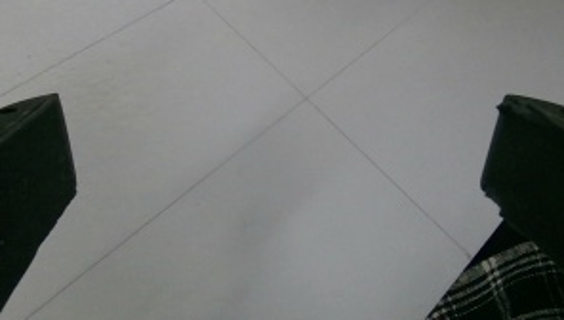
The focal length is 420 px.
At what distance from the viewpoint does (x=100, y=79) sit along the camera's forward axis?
0.198 meters

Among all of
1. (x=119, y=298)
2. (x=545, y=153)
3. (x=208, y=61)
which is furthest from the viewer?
(x=208, y=61)

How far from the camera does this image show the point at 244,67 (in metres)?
0.216

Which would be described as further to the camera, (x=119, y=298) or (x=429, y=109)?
(x=429, y=109)

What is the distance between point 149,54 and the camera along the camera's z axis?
8.21 inches

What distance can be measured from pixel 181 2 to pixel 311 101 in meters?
0.092

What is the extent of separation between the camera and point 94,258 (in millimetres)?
165

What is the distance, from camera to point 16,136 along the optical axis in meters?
0.069

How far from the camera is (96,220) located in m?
0.171

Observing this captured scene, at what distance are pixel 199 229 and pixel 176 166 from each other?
0.102 ft

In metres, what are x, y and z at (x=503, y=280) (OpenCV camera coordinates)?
(0.100, 0.055, 0.196)

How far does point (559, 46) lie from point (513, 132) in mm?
233

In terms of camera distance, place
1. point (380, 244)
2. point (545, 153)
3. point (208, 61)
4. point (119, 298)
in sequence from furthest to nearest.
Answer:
point (208, 61), point (380, 244), point (119, 298), point (545, 153)

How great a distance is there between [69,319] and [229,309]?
0.062 metres

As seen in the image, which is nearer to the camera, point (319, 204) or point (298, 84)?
point (319, 204)

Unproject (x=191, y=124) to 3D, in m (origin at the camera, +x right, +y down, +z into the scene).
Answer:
(-0.044, -0.017, 0.197)

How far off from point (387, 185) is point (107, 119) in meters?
0.137

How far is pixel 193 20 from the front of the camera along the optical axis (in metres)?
0.222

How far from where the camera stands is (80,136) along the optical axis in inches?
7.24

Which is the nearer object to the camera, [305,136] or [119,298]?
[119,298]

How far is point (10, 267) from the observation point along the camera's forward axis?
0.228 feet

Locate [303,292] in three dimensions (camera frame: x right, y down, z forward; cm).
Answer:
(0.9, 5.5, 17.6)

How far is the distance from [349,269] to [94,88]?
147 mm
